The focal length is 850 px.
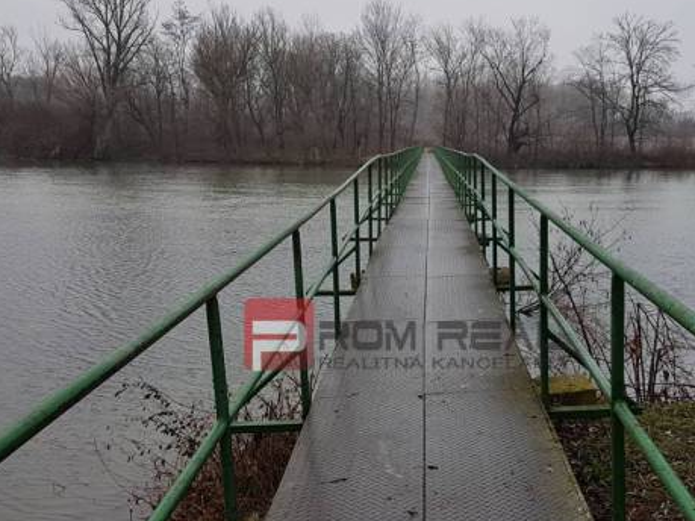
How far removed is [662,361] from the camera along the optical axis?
8.80 metres

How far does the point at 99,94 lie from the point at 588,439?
70.7m

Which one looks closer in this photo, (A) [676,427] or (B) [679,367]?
(A) [676,427]

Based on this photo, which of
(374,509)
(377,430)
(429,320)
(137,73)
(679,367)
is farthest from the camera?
(137,73)

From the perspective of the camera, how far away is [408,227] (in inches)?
503

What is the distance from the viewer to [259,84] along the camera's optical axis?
71616mm

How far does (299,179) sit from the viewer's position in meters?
43.3

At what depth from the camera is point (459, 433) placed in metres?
4.13

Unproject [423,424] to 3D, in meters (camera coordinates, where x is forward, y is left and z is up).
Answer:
(4.30, -0.39, -0.84)

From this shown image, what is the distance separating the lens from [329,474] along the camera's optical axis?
3729 millimetres

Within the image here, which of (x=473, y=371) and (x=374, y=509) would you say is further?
(x=473, y=371)

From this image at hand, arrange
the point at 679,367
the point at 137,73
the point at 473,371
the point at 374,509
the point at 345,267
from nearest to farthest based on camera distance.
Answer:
the point at 374,509
the point at 473,371
the point at 679,367
the point at 345,267
the point at 137,73

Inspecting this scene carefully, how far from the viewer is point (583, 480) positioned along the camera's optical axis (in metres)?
4.87

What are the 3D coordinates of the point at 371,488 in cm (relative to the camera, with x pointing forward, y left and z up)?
(356, -10, -97)

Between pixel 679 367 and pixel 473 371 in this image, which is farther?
pixel 679 367

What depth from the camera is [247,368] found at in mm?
9663

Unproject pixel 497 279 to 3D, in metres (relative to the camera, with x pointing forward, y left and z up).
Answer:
(8.23, -1.47, -0.18)

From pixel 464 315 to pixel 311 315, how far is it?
1.71 meters

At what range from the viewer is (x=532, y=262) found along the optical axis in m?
14.7

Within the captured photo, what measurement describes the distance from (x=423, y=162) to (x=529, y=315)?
34324 millimetres

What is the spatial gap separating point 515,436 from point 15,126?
6750cm

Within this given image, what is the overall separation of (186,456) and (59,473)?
1.35m

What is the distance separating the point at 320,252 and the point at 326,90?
59455 millimetres
